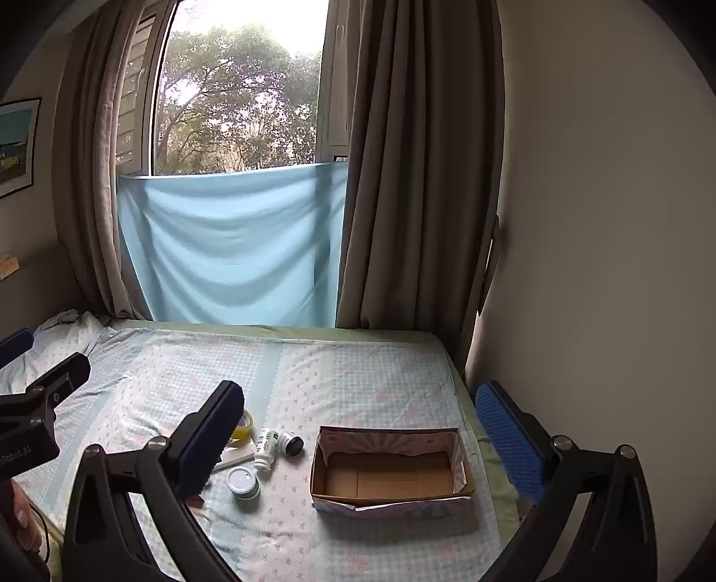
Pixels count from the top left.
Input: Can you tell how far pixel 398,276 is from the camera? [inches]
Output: The distance from the camera to pixel 398,276 comes out to 41.1 inches.
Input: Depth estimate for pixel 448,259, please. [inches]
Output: The camera sees pixel 448,259 at a depth of 39.5 inches.
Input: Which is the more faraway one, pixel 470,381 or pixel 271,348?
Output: Of pixel 470,381 and pixel 271,348, the more remote from the camera is pixel 470,381.
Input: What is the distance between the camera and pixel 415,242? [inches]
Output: In this image, the depth of pixel 415,242 is roughly 37.9 inches.
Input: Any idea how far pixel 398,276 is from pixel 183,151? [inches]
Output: Pixel 183,151 lies at a distance from pixel 398,276 of about 45.5 inches.
